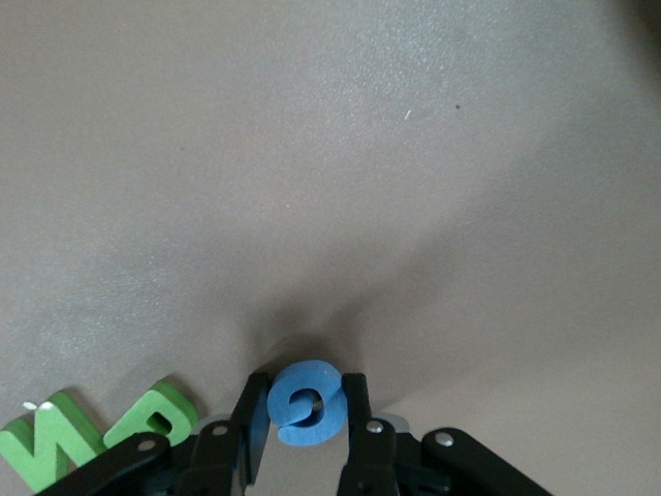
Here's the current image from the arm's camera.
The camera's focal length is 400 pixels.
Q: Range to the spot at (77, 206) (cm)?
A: about 14.5 centimeters
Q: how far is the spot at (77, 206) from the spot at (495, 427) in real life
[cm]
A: about 18.3 centimeters
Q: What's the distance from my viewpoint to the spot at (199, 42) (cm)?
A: about 13.7 centimeters
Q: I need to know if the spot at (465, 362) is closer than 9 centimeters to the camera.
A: no
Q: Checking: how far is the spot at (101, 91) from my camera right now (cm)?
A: about 13.9 centimeters
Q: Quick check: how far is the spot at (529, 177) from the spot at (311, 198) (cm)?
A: about 8.0 centimeters
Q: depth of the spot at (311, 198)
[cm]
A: about 14.6 centimeters
